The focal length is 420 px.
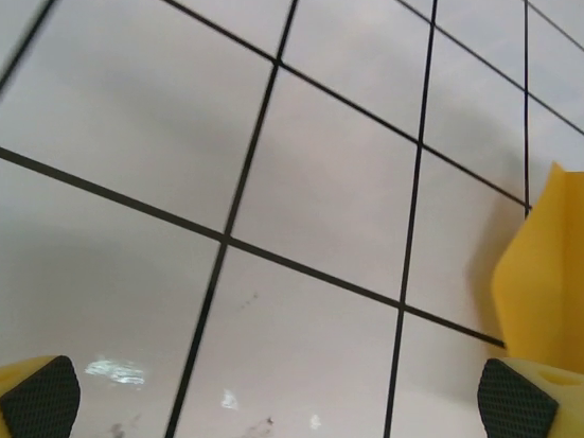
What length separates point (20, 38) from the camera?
157mm

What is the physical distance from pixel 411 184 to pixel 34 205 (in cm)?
18.9

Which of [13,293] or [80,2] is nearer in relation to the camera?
[13,293]

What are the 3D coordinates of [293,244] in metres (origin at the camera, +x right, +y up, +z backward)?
(0.000, -0.012, -0.194)

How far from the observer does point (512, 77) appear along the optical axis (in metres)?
0.33

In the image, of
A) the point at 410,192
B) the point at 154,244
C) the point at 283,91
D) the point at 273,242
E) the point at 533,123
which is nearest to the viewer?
the point at 154,244

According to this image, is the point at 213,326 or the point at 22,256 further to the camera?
the point at 213,326

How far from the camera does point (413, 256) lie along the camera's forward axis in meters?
0.23

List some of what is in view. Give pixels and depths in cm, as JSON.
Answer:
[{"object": "paper plane", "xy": [561, 275], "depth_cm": 26.3}]

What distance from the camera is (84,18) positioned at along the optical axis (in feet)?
0.56

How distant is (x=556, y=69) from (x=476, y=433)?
0.31 metres

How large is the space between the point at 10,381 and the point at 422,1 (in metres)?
0.32

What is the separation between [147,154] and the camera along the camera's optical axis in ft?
0.56

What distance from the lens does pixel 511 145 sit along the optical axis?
0.30 metres

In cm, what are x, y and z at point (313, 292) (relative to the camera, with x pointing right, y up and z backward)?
(1.0, -3.4, -19.3)

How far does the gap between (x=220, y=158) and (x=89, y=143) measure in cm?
5.5

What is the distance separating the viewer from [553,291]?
0.846 ft

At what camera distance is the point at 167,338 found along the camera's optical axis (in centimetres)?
15.6
